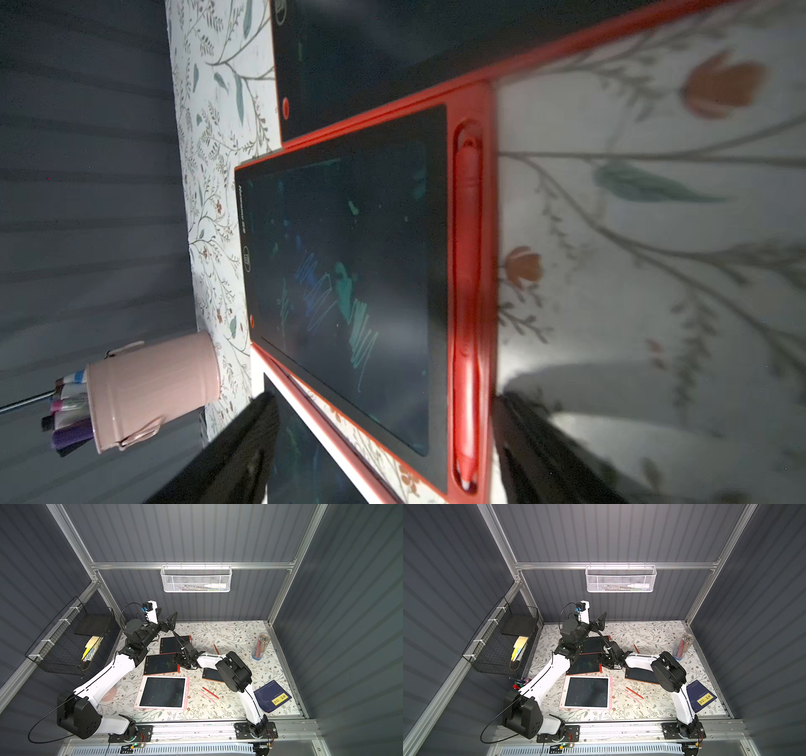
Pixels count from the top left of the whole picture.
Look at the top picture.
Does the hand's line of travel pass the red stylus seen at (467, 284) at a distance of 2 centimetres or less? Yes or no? no
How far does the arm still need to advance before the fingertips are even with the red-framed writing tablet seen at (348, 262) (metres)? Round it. 0.06 metres
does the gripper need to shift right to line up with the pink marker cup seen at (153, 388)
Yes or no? no
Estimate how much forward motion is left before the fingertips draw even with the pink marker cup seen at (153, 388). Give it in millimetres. 153 millimetres
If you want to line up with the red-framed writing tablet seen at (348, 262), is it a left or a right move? left
